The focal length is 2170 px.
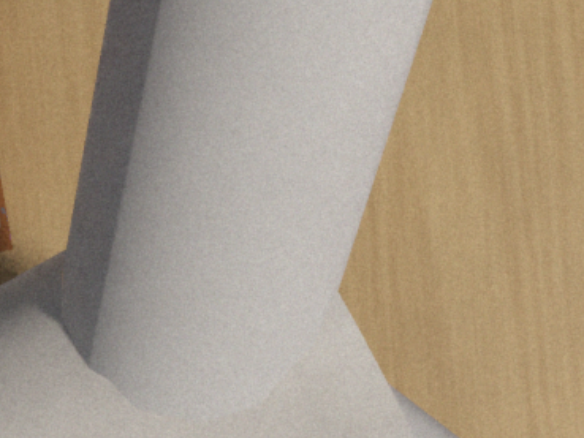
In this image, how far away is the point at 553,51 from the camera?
0.781m

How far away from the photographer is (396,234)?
0.778 meters

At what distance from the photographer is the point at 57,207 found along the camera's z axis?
30.47 inches

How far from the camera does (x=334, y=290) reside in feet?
1.545

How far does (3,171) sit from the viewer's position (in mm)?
773
